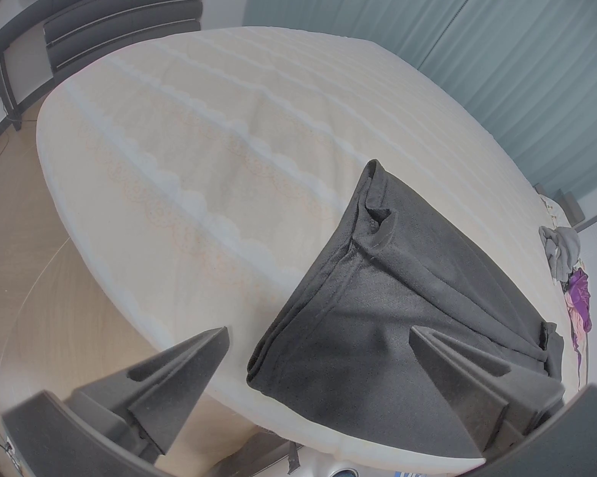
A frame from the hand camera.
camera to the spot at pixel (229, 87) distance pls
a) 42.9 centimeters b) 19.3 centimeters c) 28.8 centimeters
b)
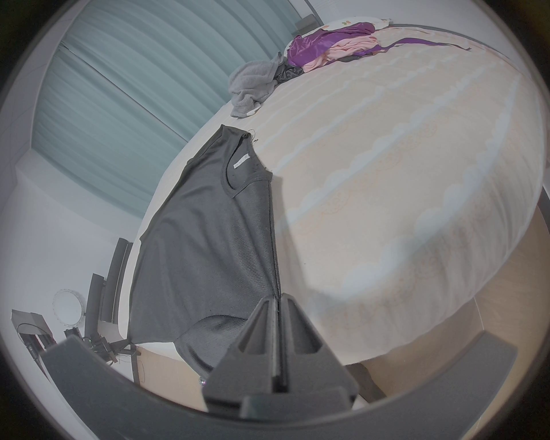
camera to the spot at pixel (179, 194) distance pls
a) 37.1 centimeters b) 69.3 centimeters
a)
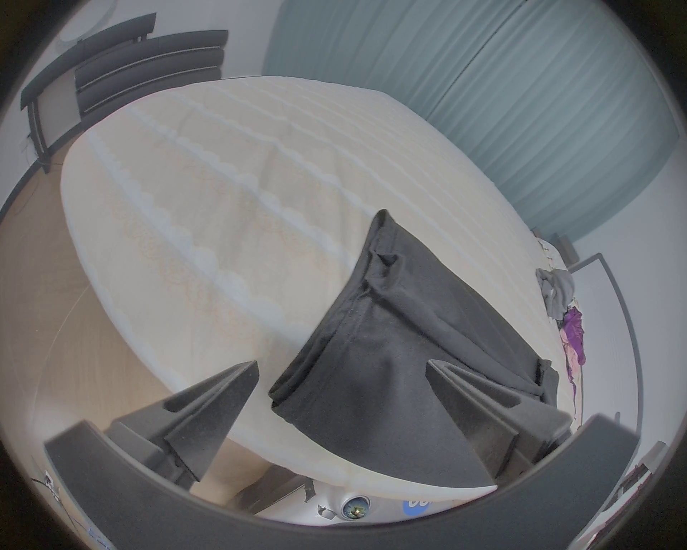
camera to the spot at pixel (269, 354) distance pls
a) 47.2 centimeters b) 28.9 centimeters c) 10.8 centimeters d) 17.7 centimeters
c)
